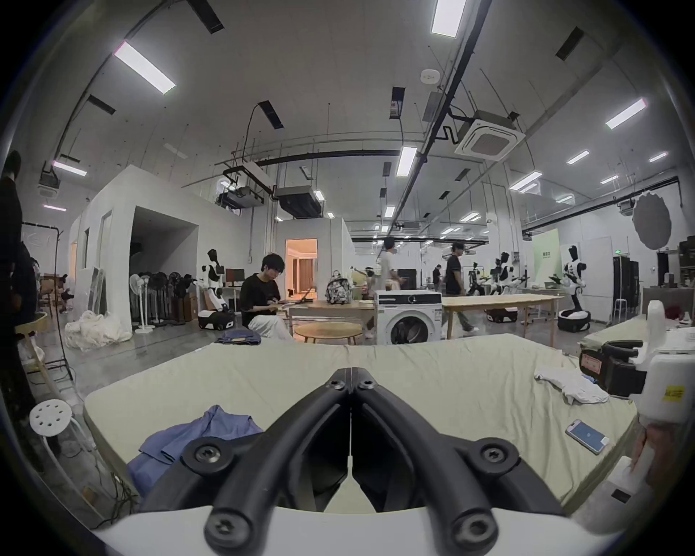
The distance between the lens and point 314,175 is 7.5 m.
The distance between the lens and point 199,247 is 4.3 m.
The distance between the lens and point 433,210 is 8.6 m.
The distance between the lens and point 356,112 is 4.2 m.
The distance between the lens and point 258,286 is 1.9 m.
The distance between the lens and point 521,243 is 5.2 m.
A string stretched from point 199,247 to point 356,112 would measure 5.2 m.
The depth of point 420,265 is 8.3 m.
